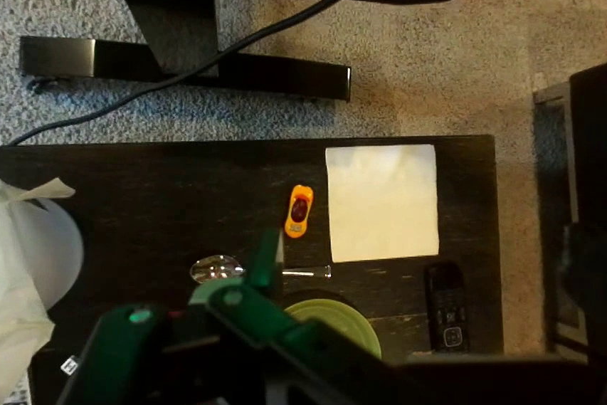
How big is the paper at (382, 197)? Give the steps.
Physical size ≈ 16.4 cm
Edge pixels: (380, 146), (385, 257)
Apparent size = √((385 - 380)² + (257 - 146)²) = 111 px
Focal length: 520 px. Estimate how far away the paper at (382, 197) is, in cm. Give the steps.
Depth = focal length · physical size / apparent size = 520 · 16.4 / 111 = 76.8 cm
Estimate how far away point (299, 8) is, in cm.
115.7
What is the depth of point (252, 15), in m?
1.139
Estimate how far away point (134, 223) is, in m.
0.704
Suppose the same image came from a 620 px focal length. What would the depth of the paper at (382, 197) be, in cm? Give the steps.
Depth = focal length · physical size / apparent size = 620 · 16.4 / 111 = 91.6 cm
